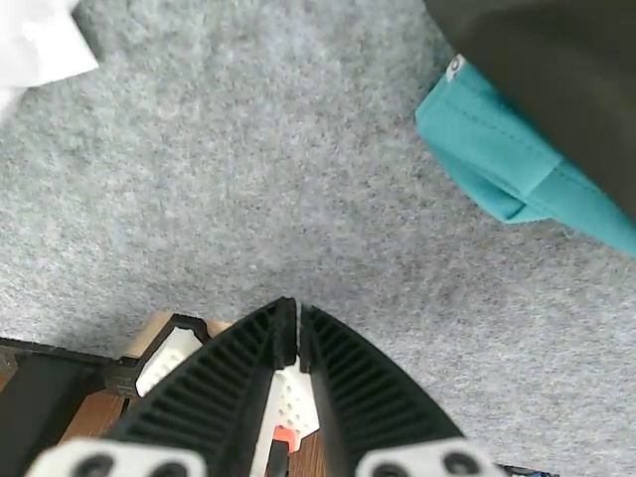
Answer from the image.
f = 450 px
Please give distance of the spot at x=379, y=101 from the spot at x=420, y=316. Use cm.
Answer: 10.8 cm
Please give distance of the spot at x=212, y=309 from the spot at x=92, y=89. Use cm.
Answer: 11.6 cm
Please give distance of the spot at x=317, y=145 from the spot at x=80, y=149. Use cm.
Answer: 9.6 cm
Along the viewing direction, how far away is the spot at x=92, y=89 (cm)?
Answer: 16.3 cm
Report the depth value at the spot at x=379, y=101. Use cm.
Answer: 15.1 cm
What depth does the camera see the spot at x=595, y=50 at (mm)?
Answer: 95 mm
